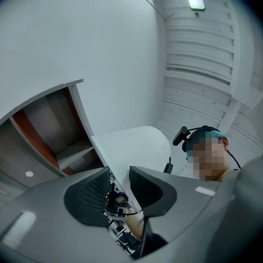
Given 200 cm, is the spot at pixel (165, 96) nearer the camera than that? yep
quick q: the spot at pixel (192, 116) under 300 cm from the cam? yep
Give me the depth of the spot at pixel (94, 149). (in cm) The camera's distance to the spot at pixel (94, 149) comes out to 42 cm.
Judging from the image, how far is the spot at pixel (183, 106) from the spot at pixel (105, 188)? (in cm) The actual distance between the spot at pixel (183, 106) and the spot at pixel (105, 188) is close to 174 cm.
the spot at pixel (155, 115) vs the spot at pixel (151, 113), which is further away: As for the spot at pixel (155, 115) and the spot at pixel (151, 113), the farther away is the spot at pixel (155, 115).
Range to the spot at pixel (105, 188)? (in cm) The distance between the lens and the spot at pixel (105, 188) is 9 cm.
